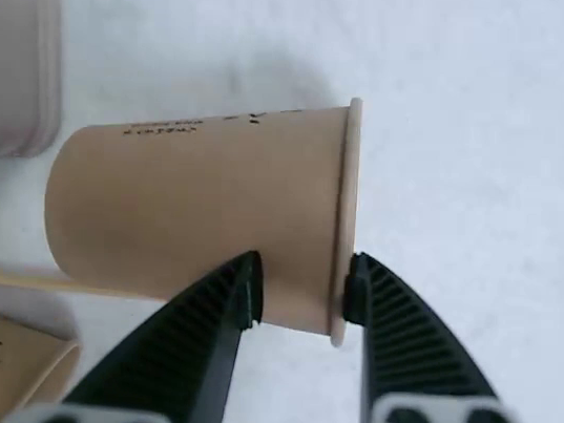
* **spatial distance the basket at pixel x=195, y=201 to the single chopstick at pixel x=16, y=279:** 10.8 cm.
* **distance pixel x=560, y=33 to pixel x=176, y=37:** 12.6 cm.
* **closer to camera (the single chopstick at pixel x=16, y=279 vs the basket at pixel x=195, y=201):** The basket.
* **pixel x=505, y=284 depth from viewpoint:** 18.8 cm.
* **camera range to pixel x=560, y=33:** 15.1 cm.
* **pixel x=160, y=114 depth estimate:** 17.2 cm.
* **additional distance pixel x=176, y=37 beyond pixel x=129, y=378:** 7.2 cm.
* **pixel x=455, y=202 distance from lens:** 17.6 cm.
